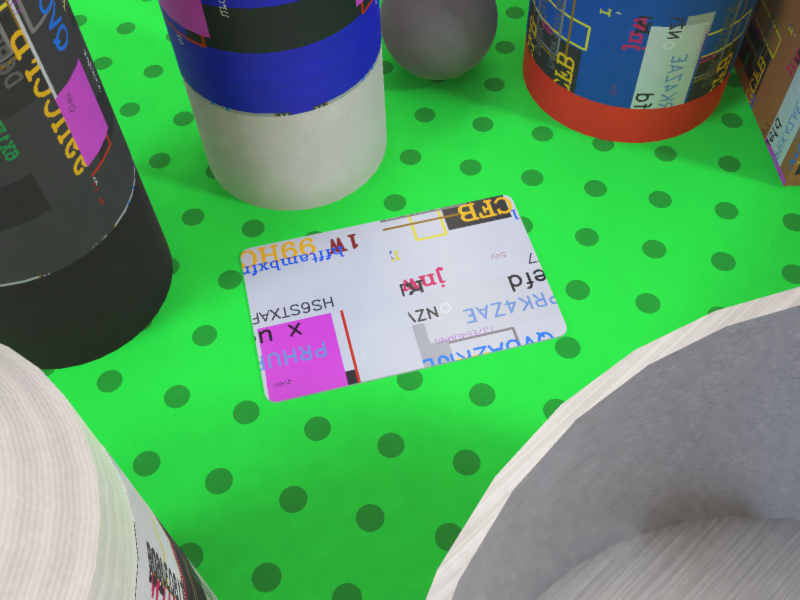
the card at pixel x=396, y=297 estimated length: 3.4 inches
